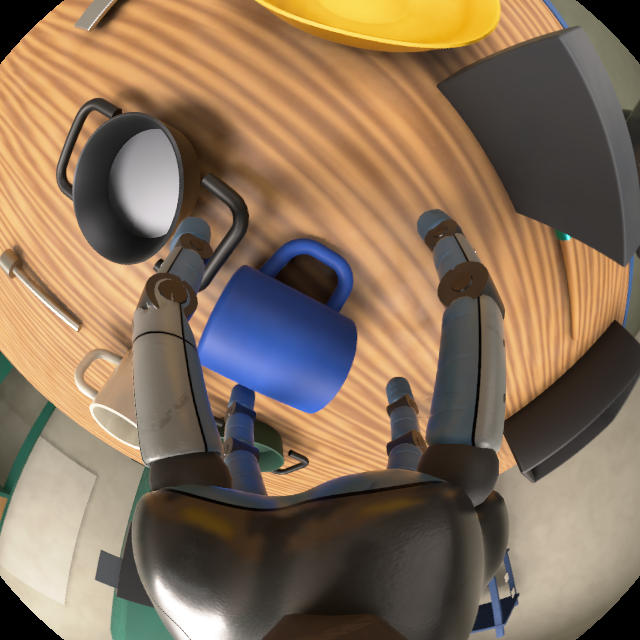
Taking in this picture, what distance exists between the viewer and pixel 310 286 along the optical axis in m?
0.185

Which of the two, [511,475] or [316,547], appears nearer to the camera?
[316,547]

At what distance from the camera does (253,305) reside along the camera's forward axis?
12.8cm

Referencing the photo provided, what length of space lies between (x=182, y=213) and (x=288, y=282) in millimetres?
91

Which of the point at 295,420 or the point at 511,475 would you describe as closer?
the point at 295,420

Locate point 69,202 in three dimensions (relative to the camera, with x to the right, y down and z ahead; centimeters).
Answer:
(-22.9, -10.7, 12.2)

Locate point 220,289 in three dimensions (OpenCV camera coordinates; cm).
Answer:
(-7.9, -2.4, 18.3)

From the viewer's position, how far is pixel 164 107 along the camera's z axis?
10.0 cm

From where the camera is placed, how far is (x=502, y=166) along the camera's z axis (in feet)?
0.382

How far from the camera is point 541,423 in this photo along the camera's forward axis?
0.271 meters

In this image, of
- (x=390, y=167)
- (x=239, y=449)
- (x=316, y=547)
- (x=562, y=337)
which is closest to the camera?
(x=316, y=547)

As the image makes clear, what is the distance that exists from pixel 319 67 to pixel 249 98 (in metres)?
0.049

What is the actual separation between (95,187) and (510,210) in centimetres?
32.4

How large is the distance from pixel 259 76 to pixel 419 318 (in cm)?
22.3

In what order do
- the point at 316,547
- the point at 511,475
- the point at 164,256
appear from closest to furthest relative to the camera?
1. the point at 316,547
2. the point at 164,256
3. the point at 511,475

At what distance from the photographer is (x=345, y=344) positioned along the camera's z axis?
0.147 metres

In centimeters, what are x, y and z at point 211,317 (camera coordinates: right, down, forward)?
(-5.7, -0.1, 12.1)

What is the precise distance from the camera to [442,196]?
0.145 metres

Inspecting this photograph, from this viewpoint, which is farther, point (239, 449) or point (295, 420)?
point (295, 420)

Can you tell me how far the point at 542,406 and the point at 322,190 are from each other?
47.1cm

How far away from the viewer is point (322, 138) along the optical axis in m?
0.125

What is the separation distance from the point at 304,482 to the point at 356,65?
0.588 m

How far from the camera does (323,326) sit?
0.144 m
